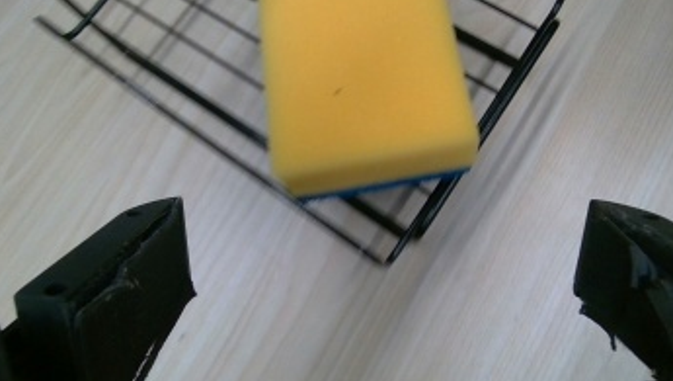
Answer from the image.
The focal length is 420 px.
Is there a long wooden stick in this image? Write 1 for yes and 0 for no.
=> 0
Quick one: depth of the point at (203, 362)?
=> 20 cm
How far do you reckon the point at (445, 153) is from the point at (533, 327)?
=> 10 cm
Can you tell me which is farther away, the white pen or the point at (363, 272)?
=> There isn't a white pen in this view.
